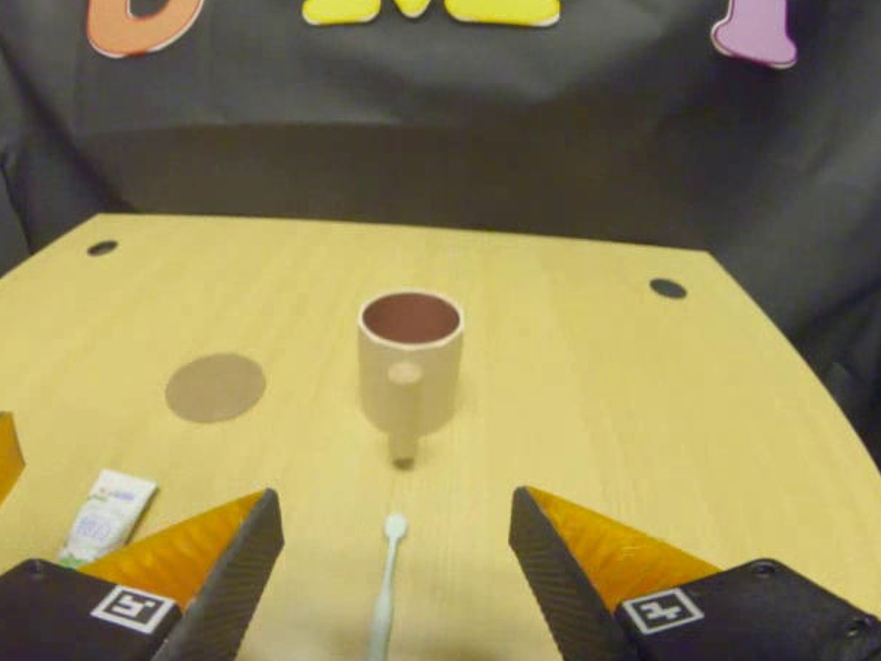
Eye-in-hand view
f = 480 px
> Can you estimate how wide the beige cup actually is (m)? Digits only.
0.066
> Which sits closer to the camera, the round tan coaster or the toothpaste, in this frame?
toothpaste
